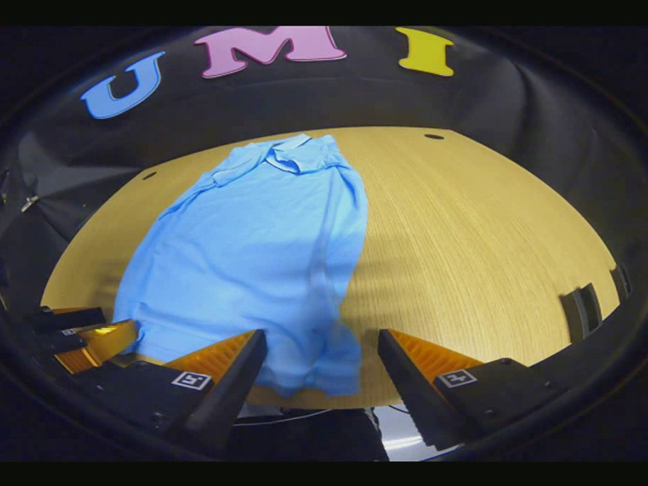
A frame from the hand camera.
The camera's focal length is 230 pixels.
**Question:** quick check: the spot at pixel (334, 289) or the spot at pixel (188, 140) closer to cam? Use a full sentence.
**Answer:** Out of the spot at pixel (334, 289) and the spot at pixel (188, 140), closest to the camera is the spot at pixel (334, 289).

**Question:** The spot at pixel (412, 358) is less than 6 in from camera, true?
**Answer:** Yes

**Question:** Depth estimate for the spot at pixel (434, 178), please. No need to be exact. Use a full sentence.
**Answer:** In camera coordinates, the spot at pixel (434, 178) has a depth of 13 in.

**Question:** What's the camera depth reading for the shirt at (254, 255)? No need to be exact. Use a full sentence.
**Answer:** The shirt at (254, 255) is at a depth of 9 in.

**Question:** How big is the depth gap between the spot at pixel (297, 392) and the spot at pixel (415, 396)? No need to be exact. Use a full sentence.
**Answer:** The difference in camera distance, the spot at pixel (297, 392) minus the spot at pixel (415, 396), is 2 in.

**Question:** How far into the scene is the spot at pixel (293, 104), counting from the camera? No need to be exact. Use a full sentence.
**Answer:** From the lens, the spot at pixel (293, 104) is about 22 in away.

